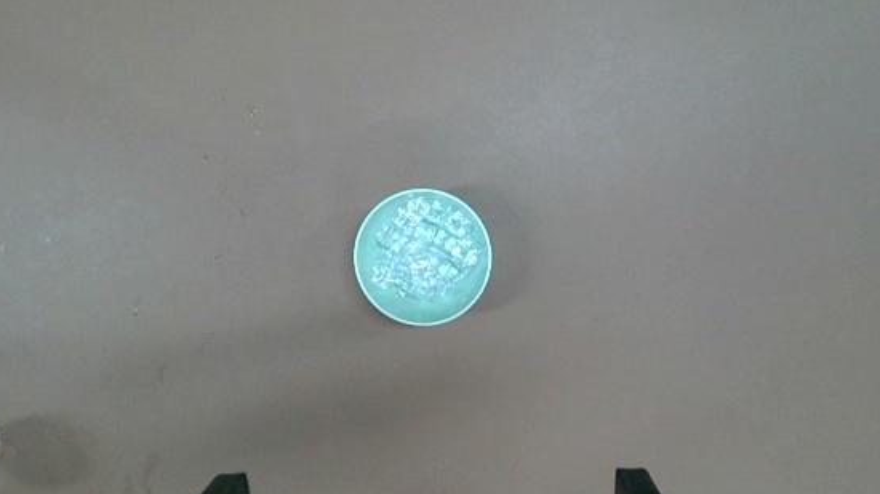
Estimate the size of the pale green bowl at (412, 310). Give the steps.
Actual size ≈ 13.4 cm
Edges: (423, 189), (423, 325)
Size in pixels = 325 - 189 = 136 px
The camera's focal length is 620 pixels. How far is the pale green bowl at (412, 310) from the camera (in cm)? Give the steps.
Depth = focal length * actual size / size in pixels = 620 * 13.4 / 136 = 61.1 cm
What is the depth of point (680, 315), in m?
0.653
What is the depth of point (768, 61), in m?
0.624
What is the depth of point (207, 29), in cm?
63.0
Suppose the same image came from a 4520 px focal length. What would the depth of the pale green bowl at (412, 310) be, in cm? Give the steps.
Depth = focal length * actual size / size in pixels = 4520 * 13.4 / 136 = 445.4 cm
